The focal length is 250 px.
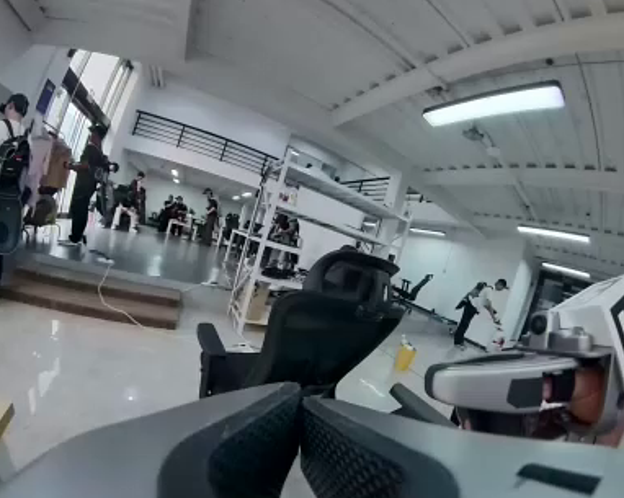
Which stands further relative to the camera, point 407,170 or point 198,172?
point 198,172

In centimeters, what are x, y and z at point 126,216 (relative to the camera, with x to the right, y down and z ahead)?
(-443.9, -89.8, 509.9)

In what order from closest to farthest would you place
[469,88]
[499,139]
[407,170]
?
[469,88]
[499,139]
[407,170]

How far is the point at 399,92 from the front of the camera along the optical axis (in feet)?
6.831

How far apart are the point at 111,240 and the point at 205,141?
3.211m

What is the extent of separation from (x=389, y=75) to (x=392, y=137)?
128.8 centimetres

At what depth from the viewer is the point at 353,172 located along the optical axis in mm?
5867

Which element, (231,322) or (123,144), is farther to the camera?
(123,144)

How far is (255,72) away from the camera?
2.594 meters

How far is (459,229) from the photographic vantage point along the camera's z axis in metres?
5.536

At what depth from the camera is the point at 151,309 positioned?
6.879 ft

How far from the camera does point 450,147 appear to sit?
9.947ft

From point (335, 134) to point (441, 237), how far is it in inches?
157.54

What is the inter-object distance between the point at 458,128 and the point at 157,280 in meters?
3.906

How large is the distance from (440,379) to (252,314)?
263.5 cm

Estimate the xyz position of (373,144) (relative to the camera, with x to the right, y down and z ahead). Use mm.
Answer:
(911, -1566, 3561)

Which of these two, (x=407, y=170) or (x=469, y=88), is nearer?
(x=469, y=88)

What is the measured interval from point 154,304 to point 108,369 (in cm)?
104.2

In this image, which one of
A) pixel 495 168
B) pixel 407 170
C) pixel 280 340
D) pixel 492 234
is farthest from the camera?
pixel 492 234

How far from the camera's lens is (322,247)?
13.358 ft

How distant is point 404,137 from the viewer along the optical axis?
3.260 meters

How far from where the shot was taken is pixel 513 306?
14.381ft

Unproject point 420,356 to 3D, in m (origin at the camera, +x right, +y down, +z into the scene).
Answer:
(1.639, 1.569, 3.301)
